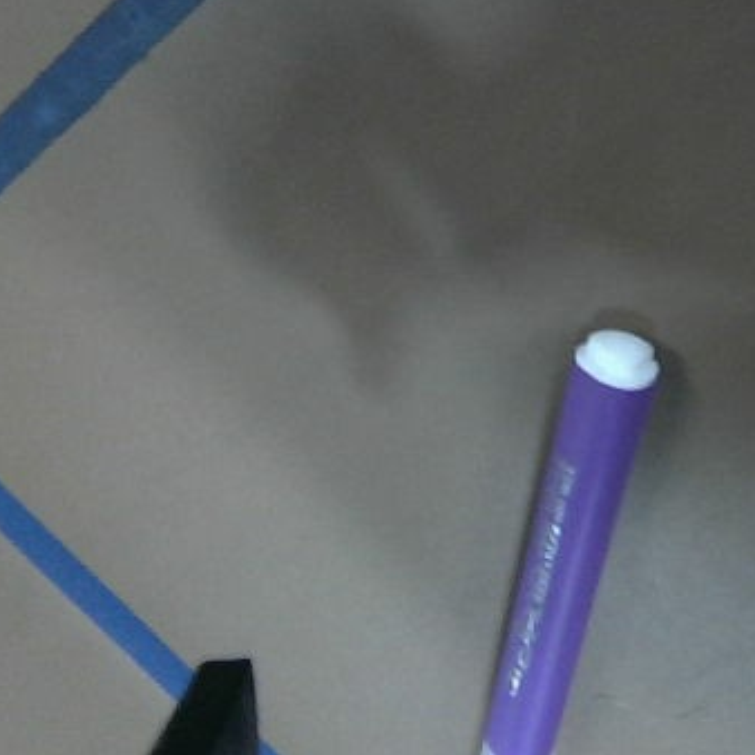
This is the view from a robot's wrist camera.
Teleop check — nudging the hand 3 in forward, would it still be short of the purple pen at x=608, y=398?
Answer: no
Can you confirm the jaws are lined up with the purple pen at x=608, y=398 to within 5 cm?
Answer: yes
